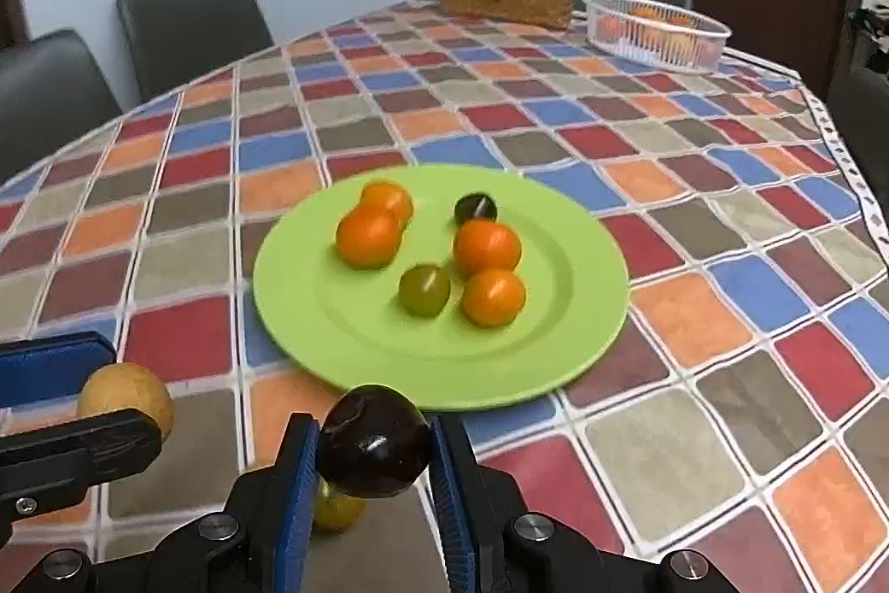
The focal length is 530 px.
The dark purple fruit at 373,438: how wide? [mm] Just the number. 25
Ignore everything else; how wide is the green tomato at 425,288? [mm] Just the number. 28
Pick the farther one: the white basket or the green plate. white basket
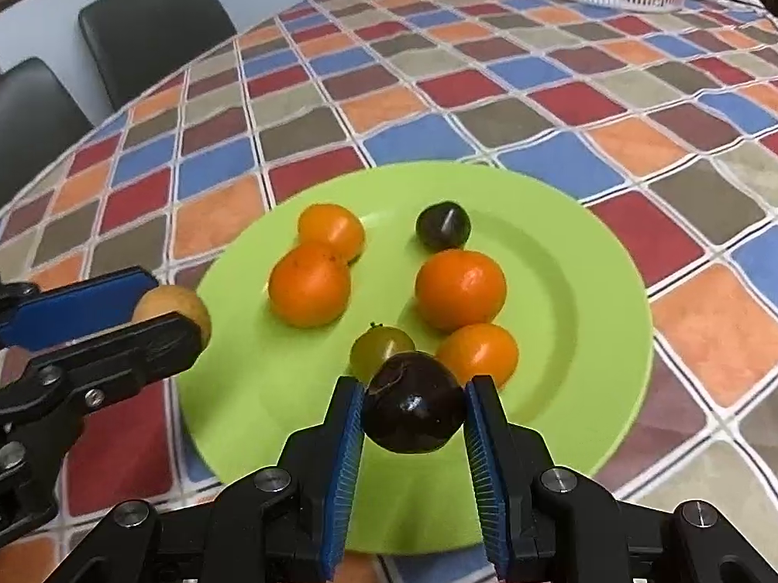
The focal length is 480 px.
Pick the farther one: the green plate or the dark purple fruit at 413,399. green plate
